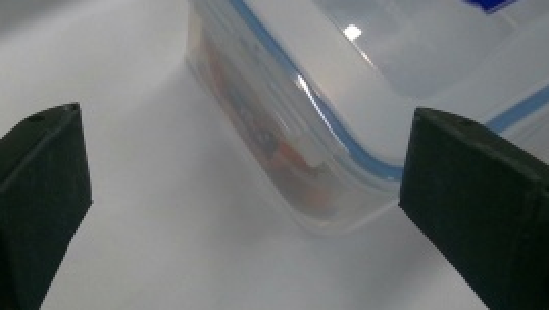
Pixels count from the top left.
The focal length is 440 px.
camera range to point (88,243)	15.8 cm
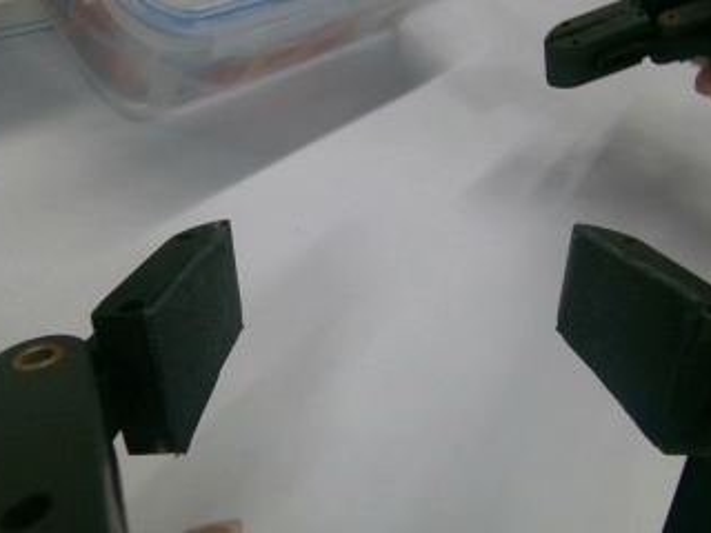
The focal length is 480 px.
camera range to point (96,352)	7.4 cm
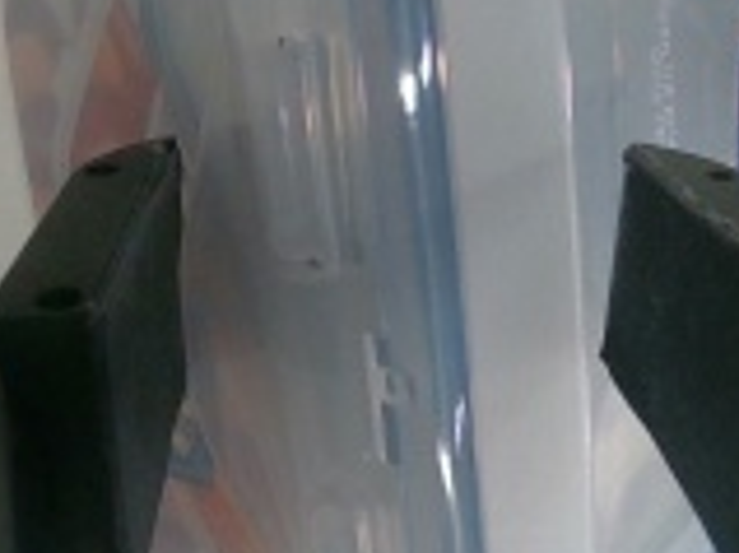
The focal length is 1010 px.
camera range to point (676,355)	9.8 cm
